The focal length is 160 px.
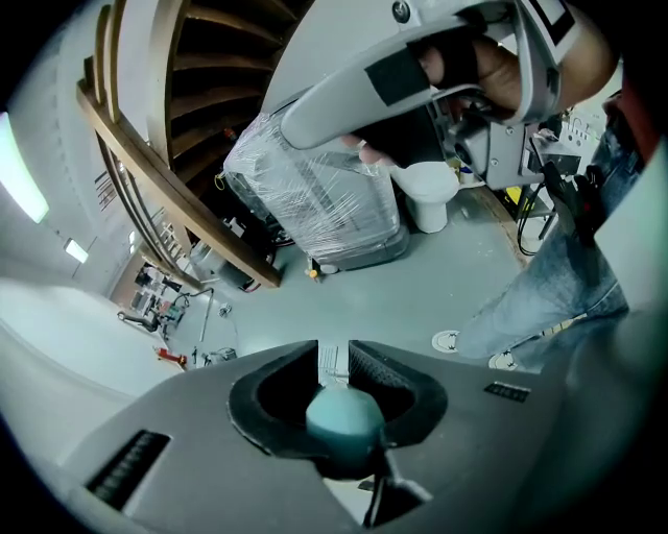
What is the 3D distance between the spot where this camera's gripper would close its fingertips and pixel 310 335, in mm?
1065

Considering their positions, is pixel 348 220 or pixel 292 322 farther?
pixel 292 322

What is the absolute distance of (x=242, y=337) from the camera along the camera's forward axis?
4.348 ft

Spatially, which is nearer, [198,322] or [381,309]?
[381,309]

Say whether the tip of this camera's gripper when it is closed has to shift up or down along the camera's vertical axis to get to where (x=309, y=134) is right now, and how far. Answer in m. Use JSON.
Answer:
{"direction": "up", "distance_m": 0.119}

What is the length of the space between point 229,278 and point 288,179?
4.168 feet

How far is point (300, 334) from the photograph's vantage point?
43.39 inches

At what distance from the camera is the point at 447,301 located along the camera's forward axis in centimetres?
80.2

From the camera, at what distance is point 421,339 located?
765mm

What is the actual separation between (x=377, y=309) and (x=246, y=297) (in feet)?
4.662

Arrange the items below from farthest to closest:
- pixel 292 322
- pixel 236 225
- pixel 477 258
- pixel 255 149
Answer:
pixel 236 225 → pixel 292 322 → pixel 477 258 → pixel 255 149

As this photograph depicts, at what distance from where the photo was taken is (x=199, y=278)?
7.496 feet

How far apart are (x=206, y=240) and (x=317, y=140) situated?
4.308 feet

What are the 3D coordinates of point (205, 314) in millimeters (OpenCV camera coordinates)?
(-1921, 707, 1892)

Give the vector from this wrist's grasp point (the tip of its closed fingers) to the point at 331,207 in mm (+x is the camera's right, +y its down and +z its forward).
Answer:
(-28, -359, 666)

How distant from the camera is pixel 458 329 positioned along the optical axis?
2.290 feet

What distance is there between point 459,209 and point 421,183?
629mm

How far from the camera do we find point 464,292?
77.7cm

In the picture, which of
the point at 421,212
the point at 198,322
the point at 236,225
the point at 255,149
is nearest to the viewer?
the point at 255,149

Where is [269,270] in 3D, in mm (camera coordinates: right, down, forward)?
(-609, 37, 1406)

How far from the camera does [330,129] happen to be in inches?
2.44

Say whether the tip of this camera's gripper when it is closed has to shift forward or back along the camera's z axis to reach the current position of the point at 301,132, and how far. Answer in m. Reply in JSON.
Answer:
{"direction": "back", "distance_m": 0.046}

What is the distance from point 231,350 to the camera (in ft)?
4.069

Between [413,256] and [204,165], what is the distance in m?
1.893

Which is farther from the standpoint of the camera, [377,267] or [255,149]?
[377,267]

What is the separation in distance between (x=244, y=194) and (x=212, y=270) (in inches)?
38.31

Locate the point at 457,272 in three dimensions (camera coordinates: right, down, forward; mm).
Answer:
(776, 38, 855)
